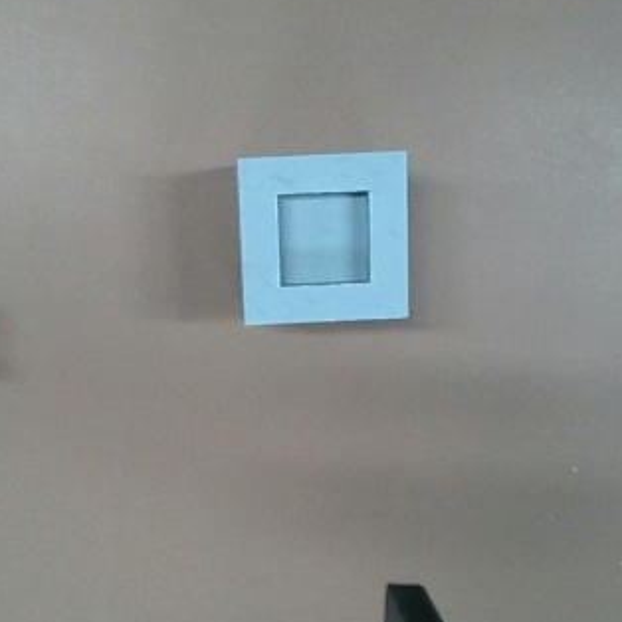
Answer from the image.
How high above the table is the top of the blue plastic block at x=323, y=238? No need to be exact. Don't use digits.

three inches

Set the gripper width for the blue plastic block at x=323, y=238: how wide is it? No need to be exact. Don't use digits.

four inches

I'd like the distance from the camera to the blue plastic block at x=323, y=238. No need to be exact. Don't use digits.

seventeen inches

